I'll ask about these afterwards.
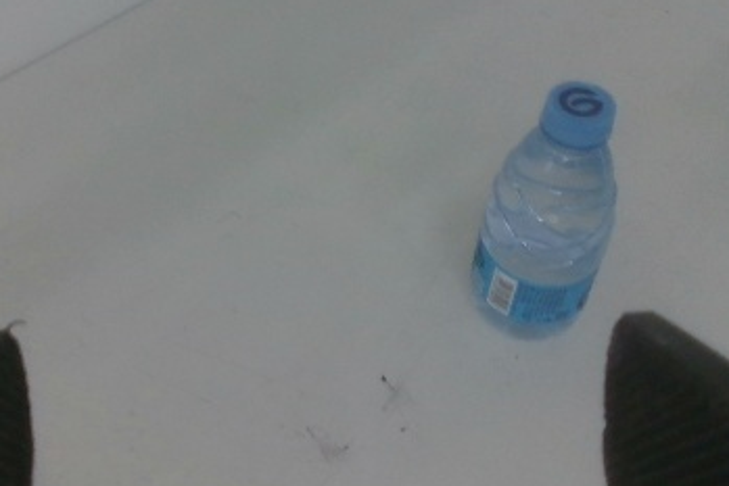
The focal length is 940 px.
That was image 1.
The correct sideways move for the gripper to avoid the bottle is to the left.
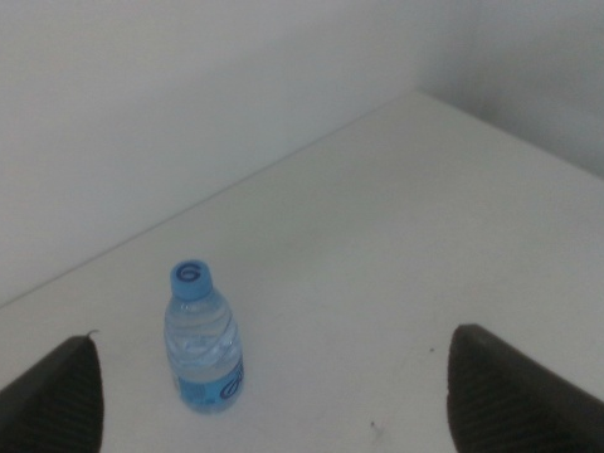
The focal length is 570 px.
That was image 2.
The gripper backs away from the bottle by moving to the right.
